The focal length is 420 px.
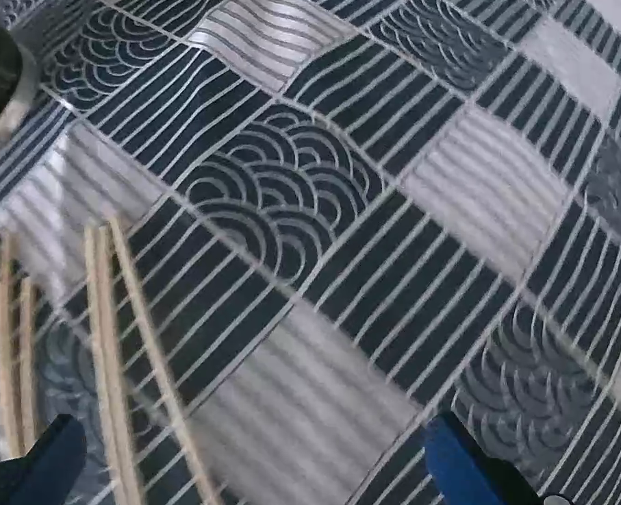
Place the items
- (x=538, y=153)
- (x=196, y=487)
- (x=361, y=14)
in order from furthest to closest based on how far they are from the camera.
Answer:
(x=361, y=14)
(x=538, y=153)
(x=196, y=487)

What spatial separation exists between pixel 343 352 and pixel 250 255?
0.06 m

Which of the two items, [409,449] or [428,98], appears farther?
[428,98]

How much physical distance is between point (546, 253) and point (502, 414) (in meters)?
0.08

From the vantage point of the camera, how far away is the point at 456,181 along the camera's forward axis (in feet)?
0.65

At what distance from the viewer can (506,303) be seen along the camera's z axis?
18.1 cm

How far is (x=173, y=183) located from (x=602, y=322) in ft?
0.75

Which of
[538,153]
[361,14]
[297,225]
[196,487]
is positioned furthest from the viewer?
[361,14]

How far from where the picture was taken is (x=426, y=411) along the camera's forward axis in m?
0.16

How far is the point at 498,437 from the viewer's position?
162 mm

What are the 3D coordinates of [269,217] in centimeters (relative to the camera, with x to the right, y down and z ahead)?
(-1.8, -1.6, 18.7)

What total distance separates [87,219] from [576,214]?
254 millimetres

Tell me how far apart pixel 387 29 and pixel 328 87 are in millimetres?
67

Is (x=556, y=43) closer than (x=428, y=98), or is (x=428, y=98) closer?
(x=428, y=98)

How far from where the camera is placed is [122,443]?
0.15 meters

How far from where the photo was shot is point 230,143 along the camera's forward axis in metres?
0.20

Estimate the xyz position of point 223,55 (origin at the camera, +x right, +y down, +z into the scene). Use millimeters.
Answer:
(-45, -112, 216)

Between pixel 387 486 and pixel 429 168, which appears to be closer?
pixel 387 486

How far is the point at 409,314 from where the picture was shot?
17.6cm

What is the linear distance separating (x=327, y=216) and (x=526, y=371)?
117 millimetres

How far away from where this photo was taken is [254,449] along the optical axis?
0.16 meters

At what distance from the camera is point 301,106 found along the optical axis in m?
0.21

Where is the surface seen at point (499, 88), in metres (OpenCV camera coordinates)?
(0.115, -0.099, 0.222)
